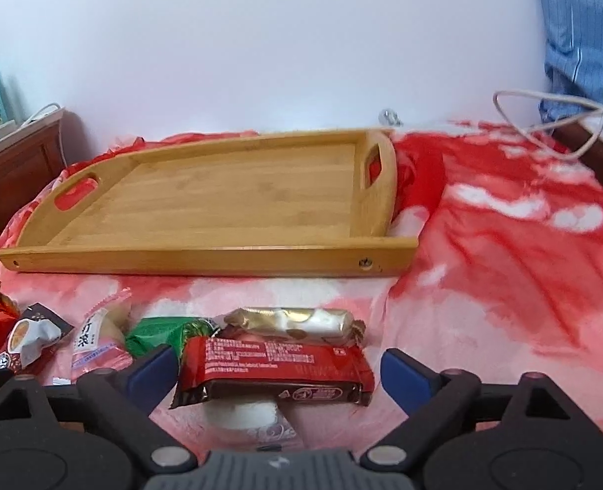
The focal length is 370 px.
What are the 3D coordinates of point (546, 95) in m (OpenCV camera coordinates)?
(0.392, -0.240, 0.459)

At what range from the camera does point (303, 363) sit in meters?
0.152

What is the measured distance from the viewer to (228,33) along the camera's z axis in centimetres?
55.4

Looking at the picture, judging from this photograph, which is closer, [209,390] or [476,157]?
[209,390]

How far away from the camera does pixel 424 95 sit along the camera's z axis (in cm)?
58.2

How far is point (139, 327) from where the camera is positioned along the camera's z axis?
0.604 feet

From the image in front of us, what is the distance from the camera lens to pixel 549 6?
0.394m

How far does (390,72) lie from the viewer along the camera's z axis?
22.42 inches

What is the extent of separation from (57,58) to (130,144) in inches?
10.45

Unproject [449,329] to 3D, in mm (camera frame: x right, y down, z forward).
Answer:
(79, 44, 184)

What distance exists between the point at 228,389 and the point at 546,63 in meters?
0.658

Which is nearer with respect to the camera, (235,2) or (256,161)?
(256,161)

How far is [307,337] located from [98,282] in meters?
0.180

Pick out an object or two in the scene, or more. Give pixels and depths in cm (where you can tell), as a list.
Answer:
- clear packet [245,414]
- empty bamboo tray [235,203]: 31.9 cm

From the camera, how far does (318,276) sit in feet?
0.747

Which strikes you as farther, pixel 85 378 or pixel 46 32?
pixel 46 32

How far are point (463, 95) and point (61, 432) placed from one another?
26.89 inches

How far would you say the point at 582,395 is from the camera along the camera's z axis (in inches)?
5.33
